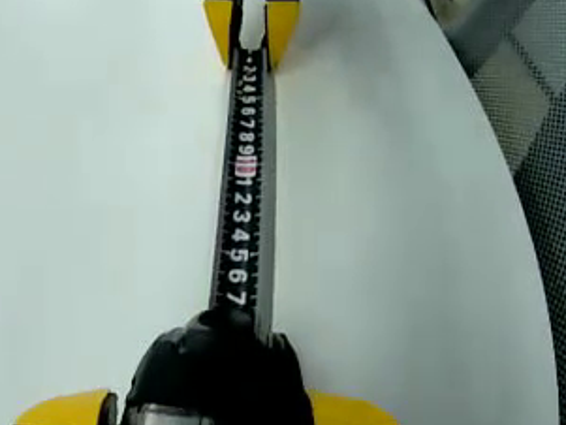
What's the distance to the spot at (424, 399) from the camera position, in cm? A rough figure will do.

It's 16 cm away.

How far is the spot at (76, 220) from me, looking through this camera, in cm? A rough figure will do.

The camera is 19 cm from the spot at (76, 220).

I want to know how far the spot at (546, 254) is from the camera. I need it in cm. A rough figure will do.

It's about 22 cm away.

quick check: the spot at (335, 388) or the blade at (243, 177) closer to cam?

The spot at (335, 388) is in front.

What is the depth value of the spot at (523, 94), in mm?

258 mm or so.

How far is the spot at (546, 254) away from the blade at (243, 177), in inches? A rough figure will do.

roughly 8 in

